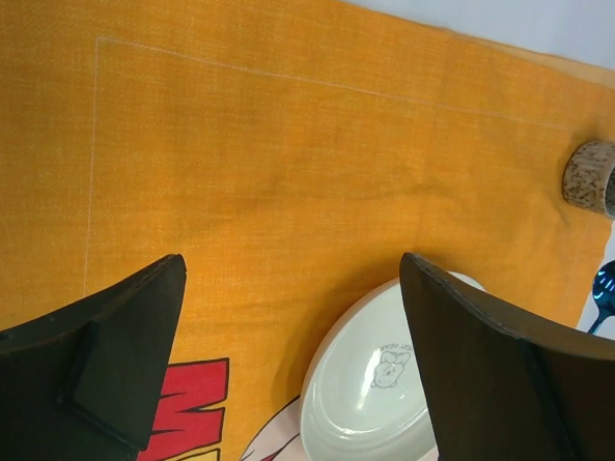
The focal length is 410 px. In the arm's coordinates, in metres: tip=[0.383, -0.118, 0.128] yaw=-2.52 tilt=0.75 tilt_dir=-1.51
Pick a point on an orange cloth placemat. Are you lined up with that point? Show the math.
Orange cloth placemat: pixel (279, 134)
Where the gripper would land if lowered vertically: (214, 206)
Error right in the image ≈ 0.043 m
Error up in the image ≈ 0.041 m
Image right, in the arm's axes = (cos(yaw), sin(yaw)) = (cos(-2.52), sin(-2.52)) = (-0.813, -0.582)
Image up, in the arm's axes = (-sin(yaw), cos(yaw)) = (0.582, -0.813)
Move = error right × image right + error up × image up = 0.043 × (-0.813, -0.582) + 0.041 × (0.582, -0.813) = (-0.011, -0.058) m
New position = tip + move = (0.383, -0.118) + (-0.011, -0.058) = (0.372, -0.176) m
Length of the move = √((-0.011)² + (-0.058)²) = 0.059 m
Lined up (within 0.02 m)? 0.059 ≥ 0.02, so no
